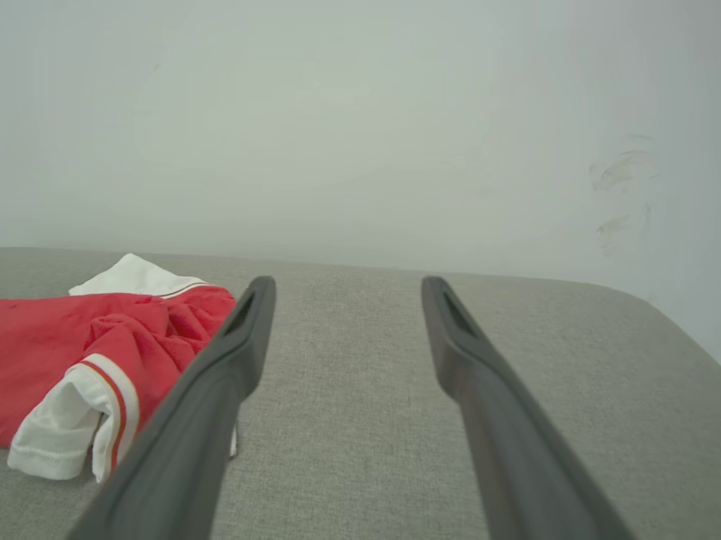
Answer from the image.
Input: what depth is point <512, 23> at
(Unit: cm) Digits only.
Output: 50.2
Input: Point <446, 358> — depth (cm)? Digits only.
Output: 8.4
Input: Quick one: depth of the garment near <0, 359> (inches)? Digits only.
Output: 11.4
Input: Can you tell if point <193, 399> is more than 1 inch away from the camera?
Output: Yep
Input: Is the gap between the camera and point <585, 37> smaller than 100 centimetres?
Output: Yep
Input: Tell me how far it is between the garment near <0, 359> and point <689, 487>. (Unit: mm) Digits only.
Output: 539
